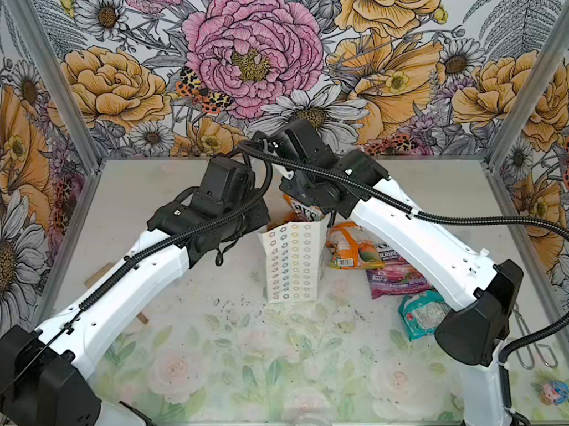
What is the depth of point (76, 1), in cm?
92.1
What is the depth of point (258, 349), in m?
0.88
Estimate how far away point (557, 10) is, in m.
0.94
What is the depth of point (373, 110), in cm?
115.1
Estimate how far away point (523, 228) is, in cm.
114.4
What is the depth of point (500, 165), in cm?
126.2
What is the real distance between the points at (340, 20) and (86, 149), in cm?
78.3
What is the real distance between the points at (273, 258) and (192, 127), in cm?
54.8
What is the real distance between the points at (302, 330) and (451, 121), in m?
0.71
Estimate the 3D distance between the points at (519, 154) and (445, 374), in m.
0.66
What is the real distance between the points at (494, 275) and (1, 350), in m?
0.54
